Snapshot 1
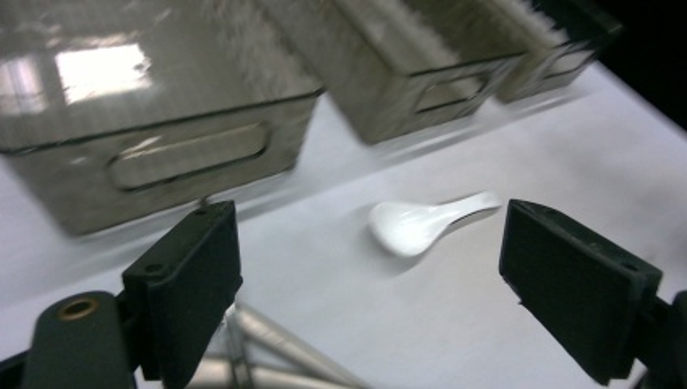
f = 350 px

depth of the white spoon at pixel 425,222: 261 millimeters
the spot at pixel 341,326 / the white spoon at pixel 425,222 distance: 99 millimeters
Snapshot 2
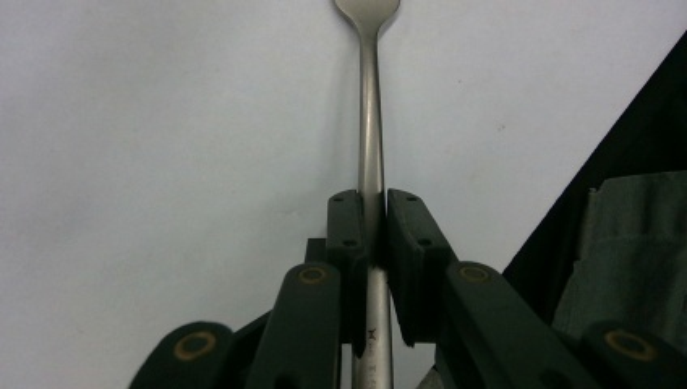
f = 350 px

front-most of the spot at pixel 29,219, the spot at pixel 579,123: the spot at pixel 29,219
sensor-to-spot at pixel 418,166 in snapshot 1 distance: 302 millimeters
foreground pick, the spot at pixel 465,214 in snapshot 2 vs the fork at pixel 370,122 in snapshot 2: the fork at pixel 370,122 in snapshot 2
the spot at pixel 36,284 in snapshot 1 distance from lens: 178 millimeters
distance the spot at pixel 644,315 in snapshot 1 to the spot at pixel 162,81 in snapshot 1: 307 millimeters
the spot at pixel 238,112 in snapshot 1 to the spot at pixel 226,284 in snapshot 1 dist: 115 millimeters
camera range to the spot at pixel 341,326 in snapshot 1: 210 millimeters
